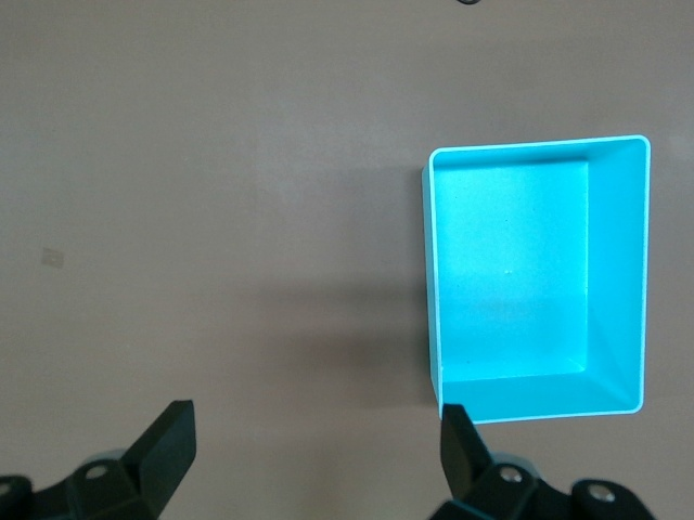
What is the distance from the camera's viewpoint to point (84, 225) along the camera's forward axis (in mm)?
559

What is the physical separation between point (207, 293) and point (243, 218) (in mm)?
114

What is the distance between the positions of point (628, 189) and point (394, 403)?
0.40 metres

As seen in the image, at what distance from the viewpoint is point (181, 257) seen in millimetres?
565

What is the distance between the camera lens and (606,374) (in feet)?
1.79

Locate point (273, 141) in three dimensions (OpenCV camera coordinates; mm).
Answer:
(-99, -157, 546)

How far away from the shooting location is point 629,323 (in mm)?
497

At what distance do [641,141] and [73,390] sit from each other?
78.6 cm

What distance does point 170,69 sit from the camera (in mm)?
533

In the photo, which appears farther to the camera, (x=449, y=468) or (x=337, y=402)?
(x=337, y=402)

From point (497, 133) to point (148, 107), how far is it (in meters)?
0.46

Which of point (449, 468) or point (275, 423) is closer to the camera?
point (449, 468)

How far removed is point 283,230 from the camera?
561 mm

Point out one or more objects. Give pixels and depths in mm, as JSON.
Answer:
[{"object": "blue box", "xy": [539, 147], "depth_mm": 460}]

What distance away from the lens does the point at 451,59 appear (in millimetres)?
533

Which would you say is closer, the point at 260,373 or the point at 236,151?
the point at 236,151

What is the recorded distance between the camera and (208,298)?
572mm

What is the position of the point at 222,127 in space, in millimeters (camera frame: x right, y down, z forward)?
(-165, -175, 543)
